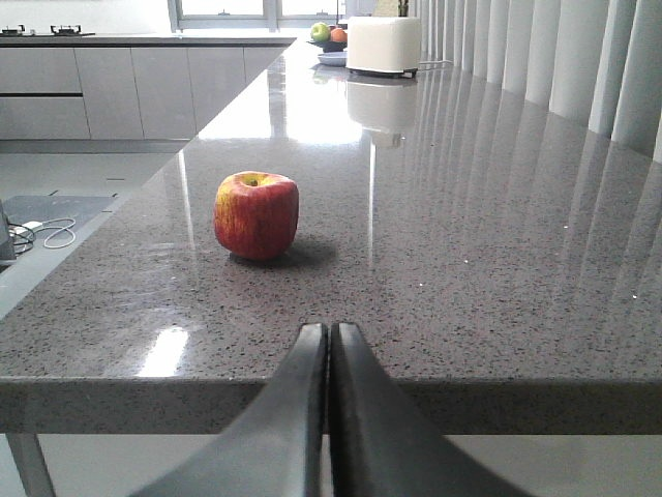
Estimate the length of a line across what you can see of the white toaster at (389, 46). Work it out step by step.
Real size ≈ 22.1 cm
Endpoints: (347, 45), (419, 47)
Size in pixels = √((419 − 347)² + (47 − 45)²) = 72 px
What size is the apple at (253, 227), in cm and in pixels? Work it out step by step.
Real size ≈ 7.6 cm
Endpoints: (249, 260), (261, 172)
Size in pixels = √((261 − 249)² + (260 − 172)²) = 89 px
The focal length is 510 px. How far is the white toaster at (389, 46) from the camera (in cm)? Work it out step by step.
Depth = focal length × real size / size in pixels = 510 × 22.1 / 72 = 156.5 cm
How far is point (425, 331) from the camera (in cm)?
33.3
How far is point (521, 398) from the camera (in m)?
0.29
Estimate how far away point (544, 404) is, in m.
0.29
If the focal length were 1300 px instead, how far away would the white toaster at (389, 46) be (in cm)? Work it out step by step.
Depth = focal length × real size / size in pixels = 1300 × 22.1 / 72 = 399.0 cm
